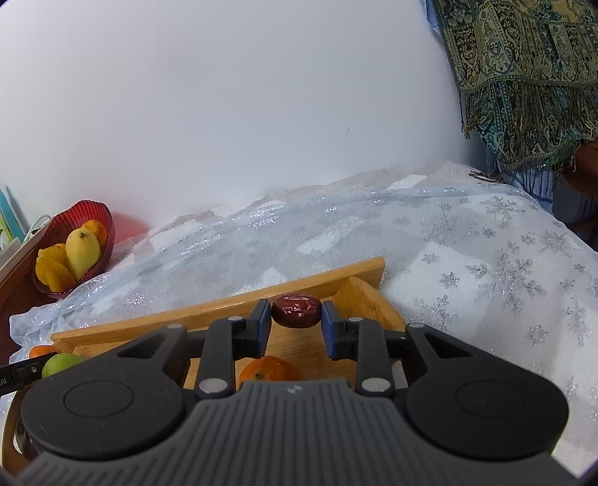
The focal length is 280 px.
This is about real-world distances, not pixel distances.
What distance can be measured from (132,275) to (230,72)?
1.202 feet

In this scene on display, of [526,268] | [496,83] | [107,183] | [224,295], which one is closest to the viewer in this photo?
[526,268]

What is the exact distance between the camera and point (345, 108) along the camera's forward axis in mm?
453

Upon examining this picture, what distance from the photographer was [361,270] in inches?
7.90

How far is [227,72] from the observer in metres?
0.410

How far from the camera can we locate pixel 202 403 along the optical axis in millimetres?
49

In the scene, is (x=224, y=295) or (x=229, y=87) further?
(x=229, y=87)

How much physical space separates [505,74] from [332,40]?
0.291 meters

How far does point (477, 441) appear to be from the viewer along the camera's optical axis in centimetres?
3.3

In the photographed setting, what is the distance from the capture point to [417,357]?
0.231 ft

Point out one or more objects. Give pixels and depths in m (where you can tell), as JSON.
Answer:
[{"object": "green apple", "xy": [60, 365]}, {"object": "patterned green scarf", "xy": [523, 75]}, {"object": "mandarin", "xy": [269, 368], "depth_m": 0.139}]

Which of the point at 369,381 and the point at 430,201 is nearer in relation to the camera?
the point at 369,381

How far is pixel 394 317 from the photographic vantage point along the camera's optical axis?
5.71 inches

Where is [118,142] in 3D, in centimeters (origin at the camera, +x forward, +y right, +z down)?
(45.4, -36.0, -19.4)

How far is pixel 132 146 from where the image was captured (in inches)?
18.20

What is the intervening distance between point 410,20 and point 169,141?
51.0cm

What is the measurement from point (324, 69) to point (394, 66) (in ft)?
0.430

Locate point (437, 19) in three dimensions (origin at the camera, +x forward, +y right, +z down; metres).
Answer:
(0.327, 0.249, -0.387)
